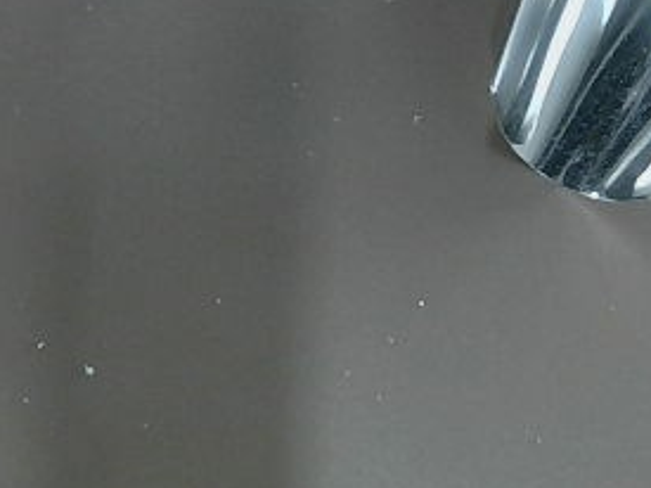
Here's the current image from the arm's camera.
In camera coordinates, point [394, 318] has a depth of three hundred eighty-one millimetres.
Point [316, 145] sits three hundred eighty-two millimetres from the camera.
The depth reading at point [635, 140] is three hundred fifty-four millimetres.
